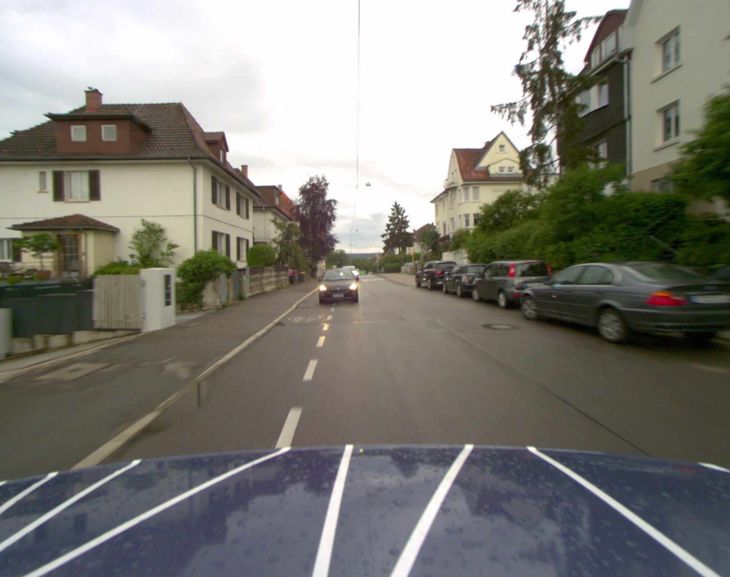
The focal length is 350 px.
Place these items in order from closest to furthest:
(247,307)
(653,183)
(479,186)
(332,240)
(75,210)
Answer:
(247,307)
(653,183)
(75,210)
(479,186)
(332,240)

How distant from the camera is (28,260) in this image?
1633 cm

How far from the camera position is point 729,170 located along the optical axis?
7815mm

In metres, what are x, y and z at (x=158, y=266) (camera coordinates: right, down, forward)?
(-9.75, -1.04, 16.26)

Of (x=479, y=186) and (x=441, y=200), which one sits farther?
(x=441, y=200)

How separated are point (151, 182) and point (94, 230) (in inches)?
141

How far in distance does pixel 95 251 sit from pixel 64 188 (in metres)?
4.34

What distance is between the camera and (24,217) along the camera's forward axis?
17517 millimetres

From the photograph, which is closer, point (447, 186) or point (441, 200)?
point (447, 186)

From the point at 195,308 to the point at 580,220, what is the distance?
14819mm

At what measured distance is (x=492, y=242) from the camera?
2073 cm

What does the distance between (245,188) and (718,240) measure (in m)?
23.6

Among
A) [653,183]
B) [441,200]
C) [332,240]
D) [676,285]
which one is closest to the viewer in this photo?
[676,285]

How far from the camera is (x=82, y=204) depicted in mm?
17632

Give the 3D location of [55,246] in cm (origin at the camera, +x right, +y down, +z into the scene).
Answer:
(-1337, -183, 1460)

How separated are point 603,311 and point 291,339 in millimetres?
6292

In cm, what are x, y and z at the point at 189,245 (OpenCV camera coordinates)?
(-929, -225, 1812)

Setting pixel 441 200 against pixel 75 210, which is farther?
pixel 441 200

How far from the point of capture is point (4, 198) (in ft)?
57.1

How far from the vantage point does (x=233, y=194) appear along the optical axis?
74.1 ft

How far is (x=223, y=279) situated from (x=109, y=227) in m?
9.84

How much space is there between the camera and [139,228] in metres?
17.9

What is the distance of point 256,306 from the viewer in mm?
13966
